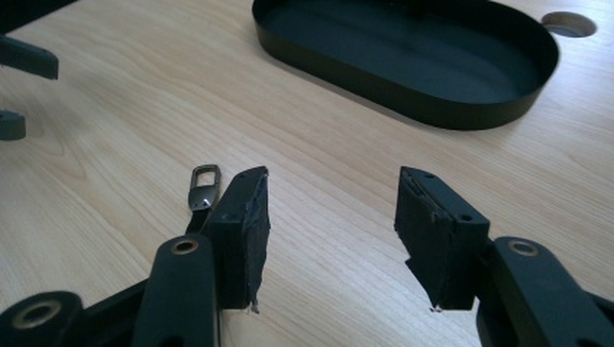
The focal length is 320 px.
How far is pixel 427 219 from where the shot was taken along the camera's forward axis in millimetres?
80

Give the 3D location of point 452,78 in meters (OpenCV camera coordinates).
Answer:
(0.134, -0.087, 0.288)

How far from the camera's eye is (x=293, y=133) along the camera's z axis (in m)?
0.264

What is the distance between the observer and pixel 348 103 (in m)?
0.281

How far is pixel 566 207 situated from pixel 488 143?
2.61 inches

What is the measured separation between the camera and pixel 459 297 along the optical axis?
0.074 metres

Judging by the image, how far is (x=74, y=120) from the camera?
29.5cm

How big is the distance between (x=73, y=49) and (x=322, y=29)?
292mm

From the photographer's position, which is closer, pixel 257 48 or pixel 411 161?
pixel 411 161

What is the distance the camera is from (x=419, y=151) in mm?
246

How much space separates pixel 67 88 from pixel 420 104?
13.70 inches

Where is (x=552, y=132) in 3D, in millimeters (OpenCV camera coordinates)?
(195, -32, 247)

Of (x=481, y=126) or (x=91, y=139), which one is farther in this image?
(x=91, y=139)

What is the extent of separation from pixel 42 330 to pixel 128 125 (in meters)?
0.275

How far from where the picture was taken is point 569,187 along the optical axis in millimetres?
219

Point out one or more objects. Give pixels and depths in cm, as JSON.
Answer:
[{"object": "black tray", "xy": [462, 109], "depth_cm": 23.6}]

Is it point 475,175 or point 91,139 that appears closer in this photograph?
point 475,175

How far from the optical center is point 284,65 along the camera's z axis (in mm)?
318
